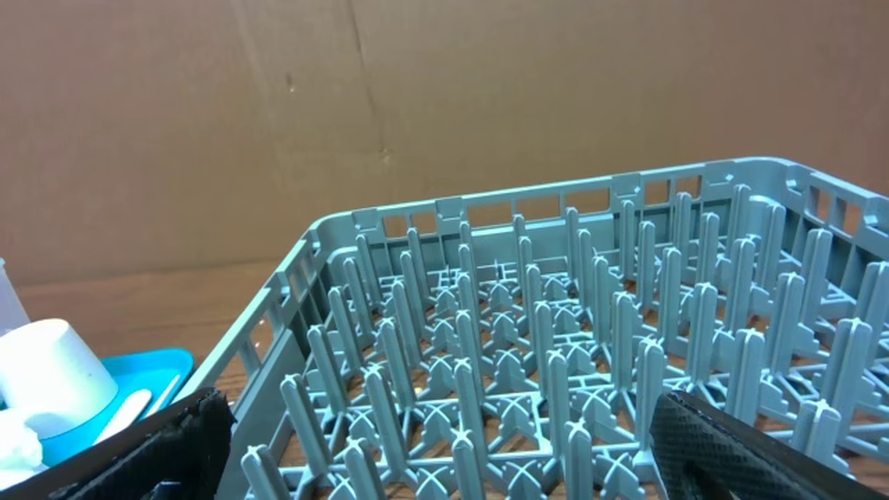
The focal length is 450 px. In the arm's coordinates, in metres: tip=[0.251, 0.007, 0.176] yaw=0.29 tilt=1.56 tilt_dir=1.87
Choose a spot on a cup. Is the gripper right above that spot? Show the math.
Cup: at (57, 382)
Spot straight below the gripper: below the image
Error right in the image: about -0.357 m
Error up in the image: about 0.223 m
Image right, in the arm's axes = (cos(yaw), sin(yaw)) = (cos(0.29), sin(0.29)) = (0.958, 0.286)
Image up, in the arm's axes = (-sin(yaw), cos(yaw)) = (-0.286, 0.958)
Move = error right * image right + error up * image up = -0.357 * (0.958, 0.286) + 0.223 * (-0.286, 0.958) = (-0.406, 0.112) m
Goal = tip + move = (0.251, 0.007) + (-0.406, 0.112) = (-0.155, 0.119) m
Length of the move = sqrt((-0.406)^2 + 0.112^2) = 0.421 m
Lined up (within 0.02 m)? 0.421 >= 0.02, so no
